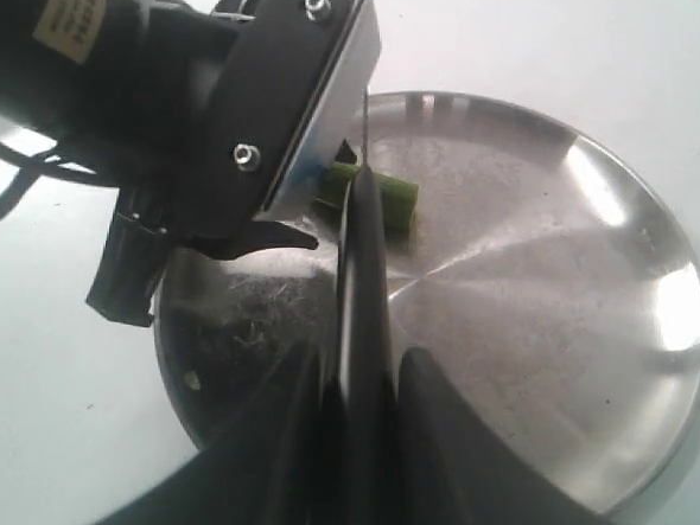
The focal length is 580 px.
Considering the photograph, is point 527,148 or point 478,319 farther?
point 527,148

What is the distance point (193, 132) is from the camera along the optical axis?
0.529 feet

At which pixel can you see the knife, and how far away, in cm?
(363, 296), 12.2 cm

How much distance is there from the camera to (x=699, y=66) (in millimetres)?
374

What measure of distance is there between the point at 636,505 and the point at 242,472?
8.43 inches

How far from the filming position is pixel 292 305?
30.0cm

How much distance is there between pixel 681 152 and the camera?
13.10 inches

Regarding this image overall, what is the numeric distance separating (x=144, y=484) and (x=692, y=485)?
0.732 ft

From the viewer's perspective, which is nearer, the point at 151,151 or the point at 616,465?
the point at 151,151

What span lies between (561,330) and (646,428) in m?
0.05

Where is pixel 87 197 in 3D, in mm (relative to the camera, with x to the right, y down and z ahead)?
(-165, -41, 371)

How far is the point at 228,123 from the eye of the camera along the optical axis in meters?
0.15

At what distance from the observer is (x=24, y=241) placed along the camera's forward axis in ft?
1.16

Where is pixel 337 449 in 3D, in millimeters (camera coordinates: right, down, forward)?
(-2, 31, 98)

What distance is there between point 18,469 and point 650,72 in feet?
1.37

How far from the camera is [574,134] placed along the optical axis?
33.2cm

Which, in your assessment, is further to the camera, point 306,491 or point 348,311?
point 348,311

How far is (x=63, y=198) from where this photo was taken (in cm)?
37.3
